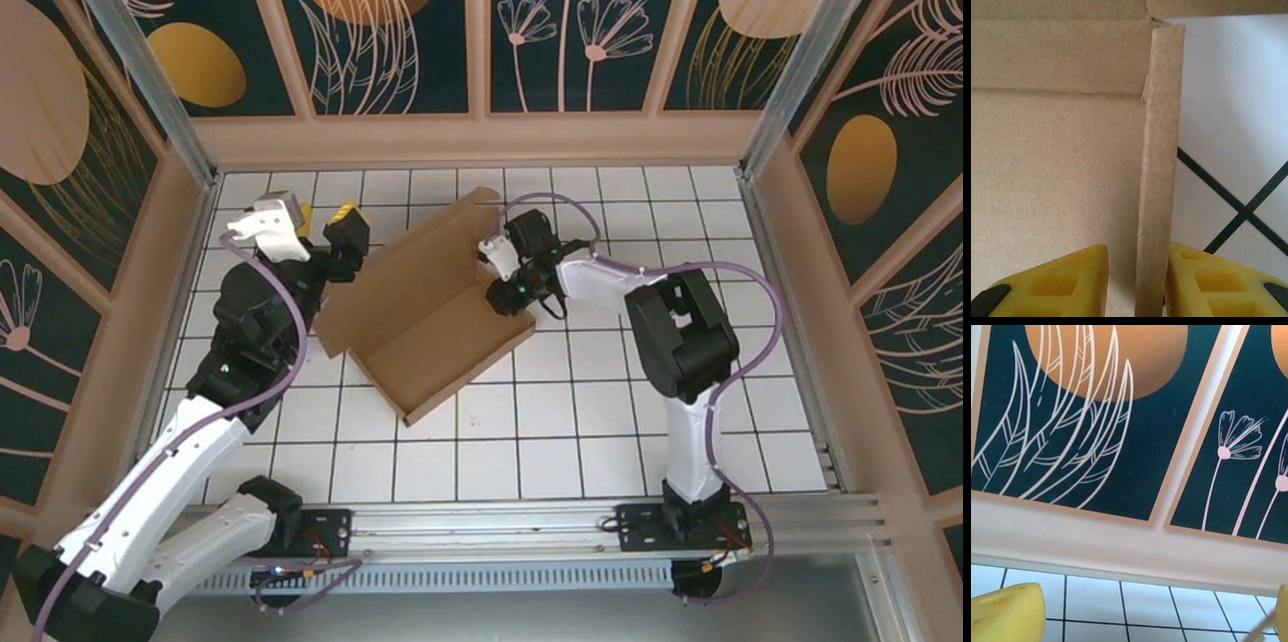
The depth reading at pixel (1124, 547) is six hundred sixty-two millimetres.
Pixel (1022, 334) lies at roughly four hundred seventy-one millimetres from the camera.
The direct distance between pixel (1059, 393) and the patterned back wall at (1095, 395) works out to fifty-two millimetres.
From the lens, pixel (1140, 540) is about six hundred sixty millimetres away.
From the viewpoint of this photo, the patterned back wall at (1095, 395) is five hundred twenty-two millimetres away.
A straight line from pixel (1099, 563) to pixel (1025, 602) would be six hundred one millimetres long.
